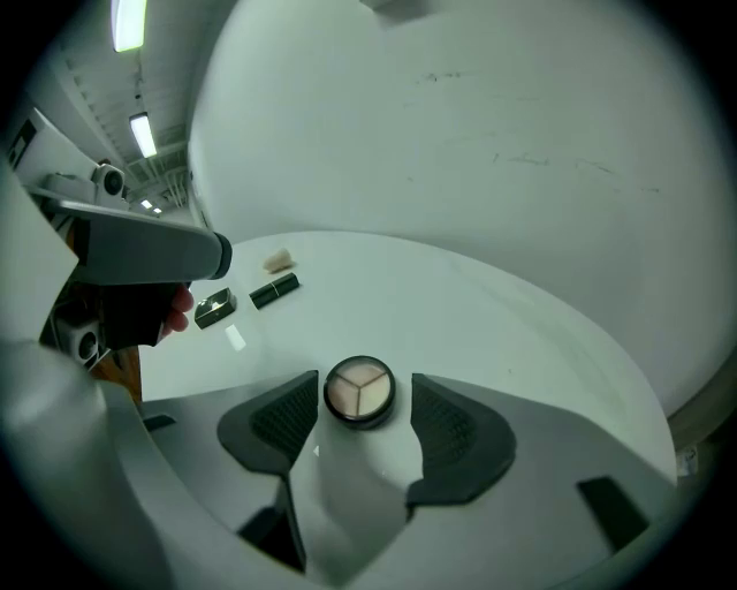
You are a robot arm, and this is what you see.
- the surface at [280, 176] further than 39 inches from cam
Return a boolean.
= false
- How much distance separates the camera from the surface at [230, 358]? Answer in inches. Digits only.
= 6.4
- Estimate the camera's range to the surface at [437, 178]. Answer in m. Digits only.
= 0.279
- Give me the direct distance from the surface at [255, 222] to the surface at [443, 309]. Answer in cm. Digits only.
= 110.5
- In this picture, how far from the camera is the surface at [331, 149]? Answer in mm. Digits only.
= 374
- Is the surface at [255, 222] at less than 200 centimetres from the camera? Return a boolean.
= true
